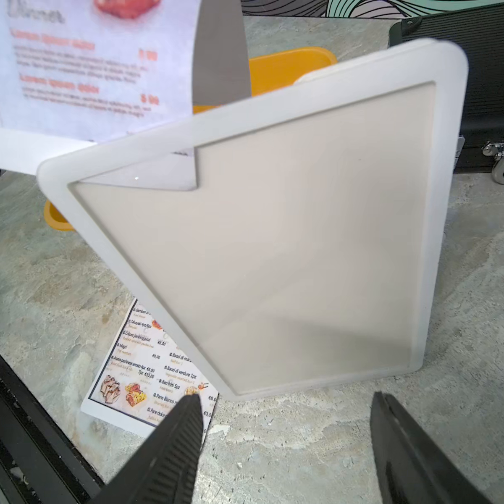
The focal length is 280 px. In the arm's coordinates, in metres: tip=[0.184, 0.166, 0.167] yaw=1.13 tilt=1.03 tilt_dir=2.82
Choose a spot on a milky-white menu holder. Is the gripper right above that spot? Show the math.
Milky-white menu holder: at (279, 266)
Going straight down, the gripper lands at: (319, 427)
Gap right in the picture ≈ -0.005 m
Gap up in the picture ≈ 0.064 m
Picture right, in the arm's axes = (cos(yaw), sin(yaw)) = (cos(1.13), sin(1.13)) = (0.427, 0.904)
Picture up, in the arm's axes = (-sin(yaw), cos(yaw)) = (-0.904, 0.427)
Move = gap right × picture right + gap up × picture up = -0.005 × (0.427, 0.904) + 0.064 × (-0.904, 0.427) = (-0.060, 0.023) m
Target = tip + move = (0.184, 0.166) + (-0.060, 0.023) = (0.124, 0.189) m
Length of the move = √((-0.060)² + 0.023²) = 0.064 m
Lined up (within 0.02 m)? 0.064 ≥ 0.02, so no
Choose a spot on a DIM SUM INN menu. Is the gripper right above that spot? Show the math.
DIM SUM INN menu: at (148, 375)
Going straight down, the gripper lands at: (319, 427)
Gap right in the picture ≈ -0.166 m
Gap up in the picture ≈ 0.041 m
Picture right, in the arm's axes = (cos(yaw), sin(yaw)) = (cos(1.13), sin(1.13)) = (0.427, 0.904)
Picture up, in the arm's axes = (-sin(yaw), cos(yaw)) = (-0.904, 0.427)
Move = gap right × picture right + gap up × picture up = -0.166 × (0.427, 0.904) + 0.041 × (-0.904, 0.427) = (-0.108, -0.133) m
Target = tip + move = (0.184, 0.166) + (-0.108, -0.133) = (0.076, 0.033) m
Length of the move = √((-0.108)² + (-0.133)²) = 0.171 m
Lined up (within 0.02 m)? 0.171 ≥ 0.02, so no
